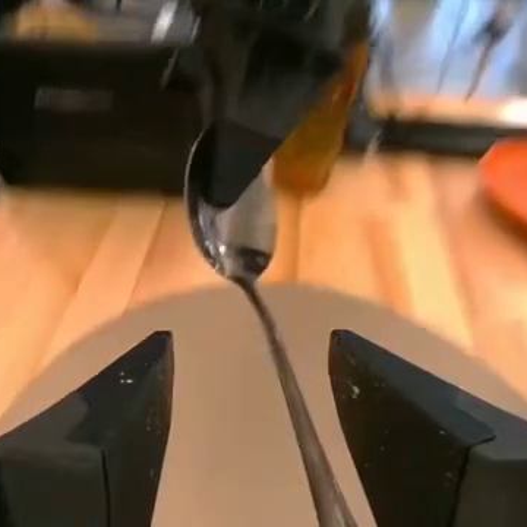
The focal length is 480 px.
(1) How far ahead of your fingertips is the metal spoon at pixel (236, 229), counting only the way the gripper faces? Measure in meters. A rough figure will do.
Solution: 0.11 m or so.
